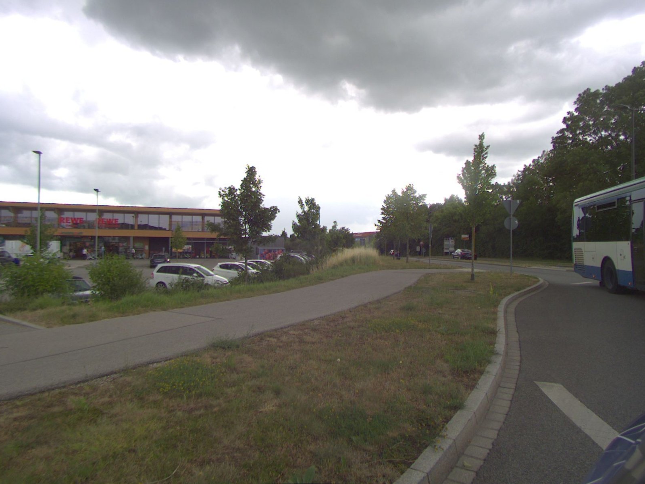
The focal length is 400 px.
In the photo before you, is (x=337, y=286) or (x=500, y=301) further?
(x=337, y=286)

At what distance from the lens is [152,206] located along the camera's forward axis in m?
64.3

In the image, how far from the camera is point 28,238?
85.5ft

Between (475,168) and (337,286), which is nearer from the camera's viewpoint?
(337,286)

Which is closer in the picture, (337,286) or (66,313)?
(66,313)

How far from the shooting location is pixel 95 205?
61351 millimetres

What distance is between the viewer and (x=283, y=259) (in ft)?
76.4

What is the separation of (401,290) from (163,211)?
208 ft

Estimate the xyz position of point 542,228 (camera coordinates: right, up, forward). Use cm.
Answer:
(2402, 143, 4461)

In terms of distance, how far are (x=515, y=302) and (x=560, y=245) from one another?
38.7 meters

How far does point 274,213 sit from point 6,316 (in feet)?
40.1

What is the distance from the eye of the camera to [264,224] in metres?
18.8

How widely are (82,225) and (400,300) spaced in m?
66.2

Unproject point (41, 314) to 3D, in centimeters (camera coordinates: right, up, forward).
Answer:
(-538, -133, 749)

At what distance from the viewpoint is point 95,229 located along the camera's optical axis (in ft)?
184

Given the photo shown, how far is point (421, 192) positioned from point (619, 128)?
24922 mm

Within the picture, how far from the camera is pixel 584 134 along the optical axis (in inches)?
1465

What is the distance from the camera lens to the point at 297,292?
36.9 ft

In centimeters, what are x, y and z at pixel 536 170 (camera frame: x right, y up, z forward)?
(2909, 932, 5547)

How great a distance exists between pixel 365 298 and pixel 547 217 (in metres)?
41.6

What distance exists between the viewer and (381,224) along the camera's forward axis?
37895 mm

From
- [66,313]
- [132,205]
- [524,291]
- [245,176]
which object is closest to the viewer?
[66,313]

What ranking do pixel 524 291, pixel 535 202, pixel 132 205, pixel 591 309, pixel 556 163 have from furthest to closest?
pixel 132 205 → pixel 535 202 → pixel 556 163 → pixel 524 291 → pixel 591 309
